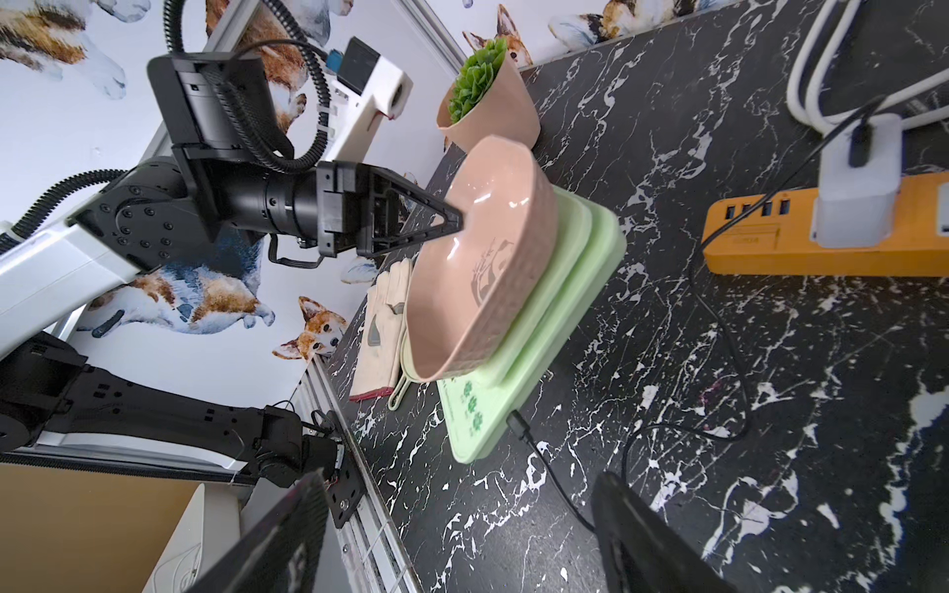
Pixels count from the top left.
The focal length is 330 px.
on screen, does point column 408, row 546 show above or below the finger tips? Below.
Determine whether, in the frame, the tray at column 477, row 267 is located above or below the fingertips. Above.
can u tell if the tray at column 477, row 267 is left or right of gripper Right.
